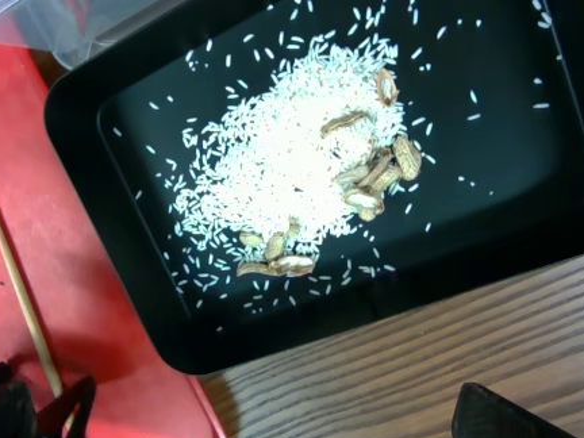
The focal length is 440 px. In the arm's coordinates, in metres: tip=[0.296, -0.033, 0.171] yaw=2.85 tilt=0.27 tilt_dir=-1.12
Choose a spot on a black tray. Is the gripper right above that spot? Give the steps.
Black tray: pixel (567, 164)
Spot straight below the gripper: (298, 233)
Offset right in the picture ≈ 0.140 m
Offset up in the picture ≈ 0.044 m
Picture right, in the arm's axes = (cos(yaw), sin(yaw)) = (cos(2.85), sin(2.85)) = (-0.958, 0.287)
Picture up, in the arm's axes = (-sin(yaw), cos(yaw)) = (-0.287, -0.958)
Move = offset right × picture right + offset up × picture up = 0.140 × (-0.958, 0.287) + 0.044 × (-0.287, -0.958) = (-0.147, -0.002) m
Target = tip + move = (0.296, -0.033) + (-0.147, -0.002) = (0.149, -0.035) m
Length of the move = √((-0.147)² + (-0.002)²) = 0.147 m
Lined up (within 0.02 m)? 0.147 ≥ 0.02, so no
